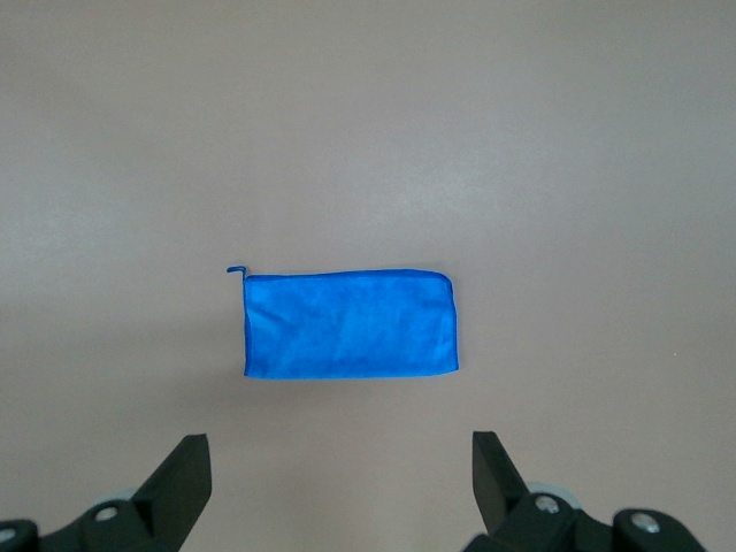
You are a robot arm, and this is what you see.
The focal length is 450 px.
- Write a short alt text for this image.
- Folded blue cloth between two black gripper fingers
- Roughly how far is point [216, 316] from the flat towel at [349, 323] in the actual scene?
- 187 mm
- distance from point [377, 331] to point [117, 184]?
- 414 mm
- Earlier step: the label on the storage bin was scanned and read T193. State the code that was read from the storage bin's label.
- The storage bin's label read T193.
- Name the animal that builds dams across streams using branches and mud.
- Beavers build dams across streams using branches and mud.
- Tell me the distance between the camera and point [392, 462].
- 642 mm
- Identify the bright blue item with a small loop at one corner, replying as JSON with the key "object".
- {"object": "folded cloth"}
- Is the flat towel at [349, 323] less than 320 mm out from the lens? (Y/N)
- N
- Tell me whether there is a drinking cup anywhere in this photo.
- No, there is no drinking cup in the photo.
